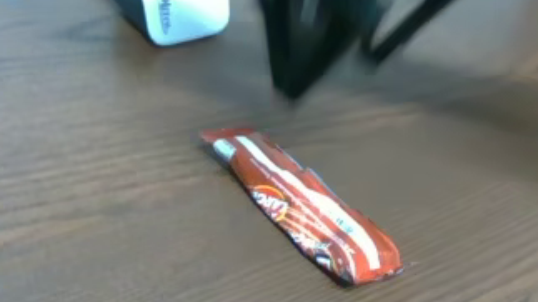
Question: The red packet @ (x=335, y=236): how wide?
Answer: 0.043 m

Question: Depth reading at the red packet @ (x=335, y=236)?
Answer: 0.327 m

